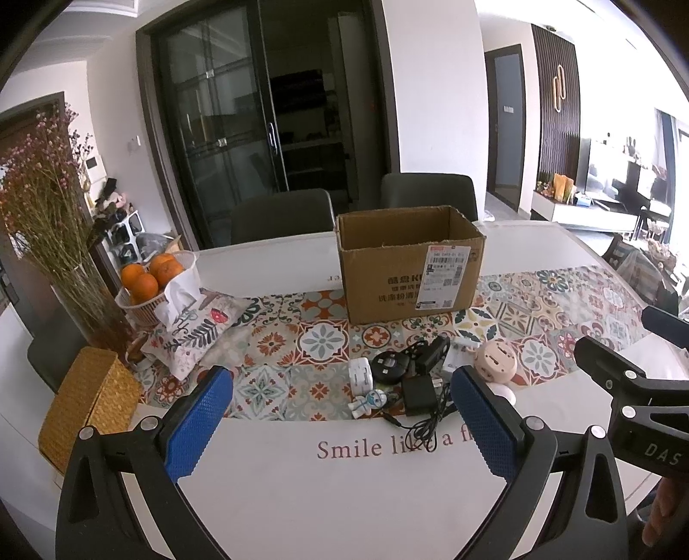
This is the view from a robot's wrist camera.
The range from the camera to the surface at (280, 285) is 0.610 m.
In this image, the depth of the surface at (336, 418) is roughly 0.340 m.
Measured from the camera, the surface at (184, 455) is 0.063 m away.
